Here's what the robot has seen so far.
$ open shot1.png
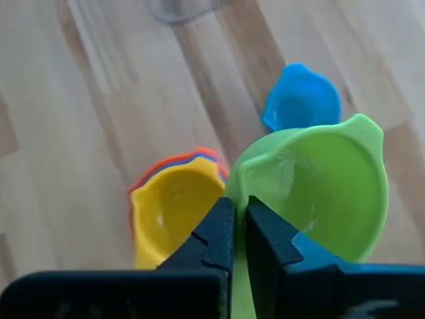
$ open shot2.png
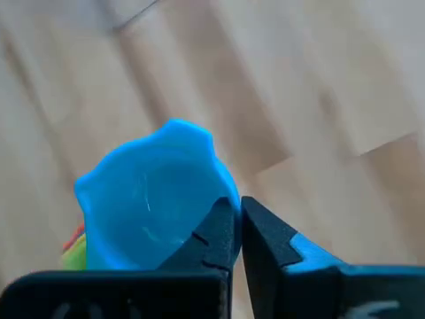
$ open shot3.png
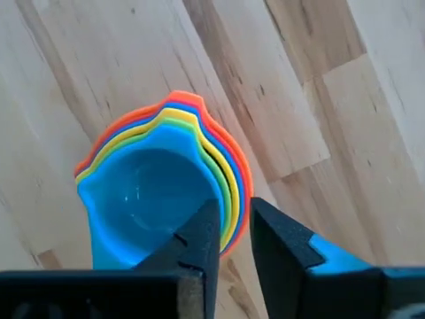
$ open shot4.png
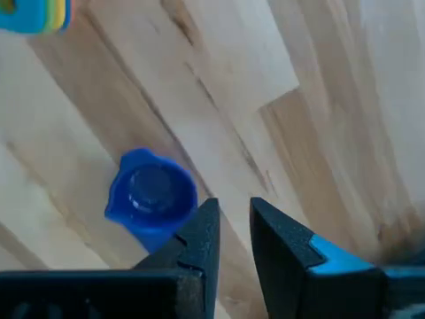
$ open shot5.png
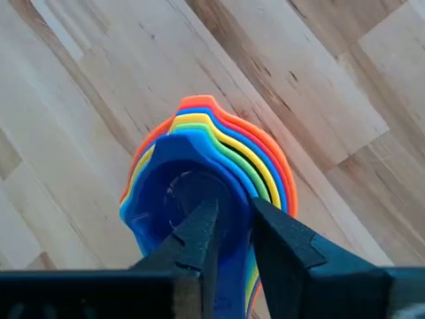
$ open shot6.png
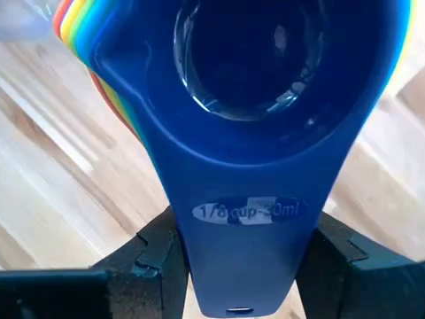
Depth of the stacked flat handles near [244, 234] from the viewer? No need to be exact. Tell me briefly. 0.08 m, roughly.
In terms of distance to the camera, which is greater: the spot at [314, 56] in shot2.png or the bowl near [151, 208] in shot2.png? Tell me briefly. My answer is the spot at [314, 56] in shot2.png.
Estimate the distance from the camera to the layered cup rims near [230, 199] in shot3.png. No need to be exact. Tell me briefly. Roughly 0.13 m from the viewpoint.
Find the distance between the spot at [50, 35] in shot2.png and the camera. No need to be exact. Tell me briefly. Maybe 0.25 m.
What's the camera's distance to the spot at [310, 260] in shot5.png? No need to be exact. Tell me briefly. Looks like 0.06 m.
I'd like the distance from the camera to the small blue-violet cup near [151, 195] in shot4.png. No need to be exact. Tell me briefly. 0.19 m from the camera.
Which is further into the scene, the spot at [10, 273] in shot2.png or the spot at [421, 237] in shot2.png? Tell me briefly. I'd go with the spot at [10, 273] in shot2.png.
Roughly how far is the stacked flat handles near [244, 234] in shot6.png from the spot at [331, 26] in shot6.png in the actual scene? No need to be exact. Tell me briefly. Roughly 0.05 m.
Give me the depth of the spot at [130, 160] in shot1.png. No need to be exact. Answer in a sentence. The camera is 0.27 m from the spot at [130, 160] in shot1.png.
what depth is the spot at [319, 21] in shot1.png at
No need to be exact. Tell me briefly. It's 0.28 m away.
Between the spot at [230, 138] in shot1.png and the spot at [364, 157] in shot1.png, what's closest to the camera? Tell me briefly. Closer: the spot at [364, 157] in shot1.png
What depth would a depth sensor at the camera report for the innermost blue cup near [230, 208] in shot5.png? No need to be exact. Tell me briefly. 0.12 m.
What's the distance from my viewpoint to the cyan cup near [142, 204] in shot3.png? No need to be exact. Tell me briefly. 0.14 m or so.
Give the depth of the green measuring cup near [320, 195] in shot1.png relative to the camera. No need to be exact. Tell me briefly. I'd say 0.13 m.
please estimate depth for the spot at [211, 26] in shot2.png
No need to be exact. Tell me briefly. About 0.22 m.
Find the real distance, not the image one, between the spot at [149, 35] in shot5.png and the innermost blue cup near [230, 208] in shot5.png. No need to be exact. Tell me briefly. approx 0.14 m
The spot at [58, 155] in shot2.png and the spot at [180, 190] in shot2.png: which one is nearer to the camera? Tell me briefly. The spot at [180, 190] in shot2.png.
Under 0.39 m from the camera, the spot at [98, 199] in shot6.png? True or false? true
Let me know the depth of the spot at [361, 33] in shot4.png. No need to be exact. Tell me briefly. Somewhere near 0.19 m.
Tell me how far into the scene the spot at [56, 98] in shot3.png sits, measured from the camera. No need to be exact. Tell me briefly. Approximately 0.19 m.
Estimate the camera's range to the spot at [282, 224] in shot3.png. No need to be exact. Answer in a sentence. The camera is 0.08 m from the spot at [282, 224] in shot3.png.
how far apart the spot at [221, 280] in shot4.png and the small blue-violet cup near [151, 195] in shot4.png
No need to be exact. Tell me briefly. Best guess: 0.11 m.
